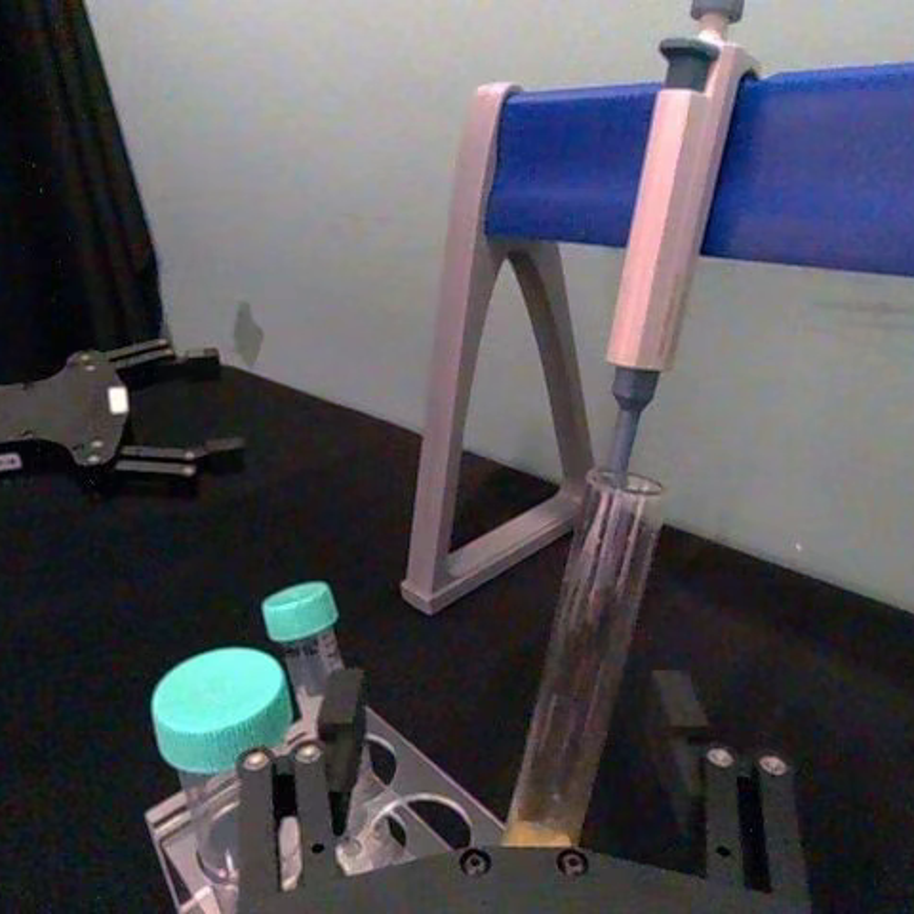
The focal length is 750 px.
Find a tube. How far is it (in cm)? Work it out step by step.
Pixel: (619, 522)
Endpoints: (546, 654), (622, 673)
Apparent size = √((622 - 546)² + (673 - 654)²) = 78 px
True size ≈ 1.8 cm
Depth = focal length × true size / apparent size = 750 × 1.8 / 78 = 17.3 cm
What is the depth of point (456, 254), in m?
0.381
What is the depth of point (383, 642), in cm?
40.4
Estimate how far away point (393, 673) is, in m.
0.380
